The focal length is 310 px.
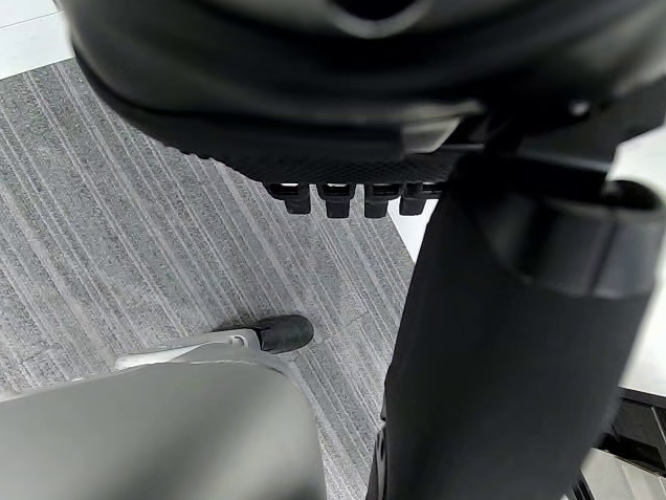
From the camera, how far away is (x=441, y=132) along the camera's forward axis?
52 mm

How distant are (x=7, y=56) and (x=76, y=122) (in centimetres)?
11.7

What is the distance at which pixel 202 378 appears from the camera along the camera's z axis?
14.5 centimetres

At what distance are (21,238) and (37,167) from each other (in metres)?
0.115

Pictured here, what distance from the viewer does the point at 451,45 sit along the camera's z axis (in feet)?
0.134

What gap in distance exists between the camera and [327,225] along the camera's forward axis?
2.153 feet

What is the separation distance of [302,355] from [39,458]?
0.537m

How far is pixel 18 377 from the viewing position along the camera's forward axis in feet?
1.575

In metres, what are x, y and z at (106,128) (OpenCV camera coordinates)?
(-0.382, -0.204, 0.558)

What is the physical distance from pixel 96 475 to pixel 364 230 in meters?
0.615

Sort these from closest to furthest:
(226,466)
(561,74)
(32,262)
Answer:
(561,74) < (226,466) < (32,262)

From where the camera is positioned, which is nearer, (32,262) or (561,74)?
(561,74)

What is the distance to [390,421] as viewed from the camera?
0.065m

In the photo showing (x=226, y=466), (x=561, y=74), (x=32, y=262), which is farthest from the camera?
(x=32, y=262)

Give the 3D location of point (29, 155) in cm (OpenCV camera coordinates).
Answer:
(-47.9, -14.8, 51.9)

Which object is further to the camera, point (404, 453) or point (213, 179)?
point (213, 179)

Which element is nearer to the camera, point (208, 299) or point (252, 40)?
point (252, 40)

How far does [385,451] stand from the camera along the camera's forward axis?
2.67 inches

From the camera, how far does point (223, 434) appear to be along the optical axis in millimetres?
118

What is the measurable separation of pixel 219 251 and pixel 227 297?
0.283ft

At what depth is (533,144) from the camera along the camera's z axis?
0.158ft

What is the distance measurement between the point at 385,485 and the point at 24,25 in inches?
27.22

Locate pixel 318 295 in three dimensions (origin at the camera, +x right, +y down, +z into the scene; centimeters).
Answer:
(-2.8, 9.1, 63.5)
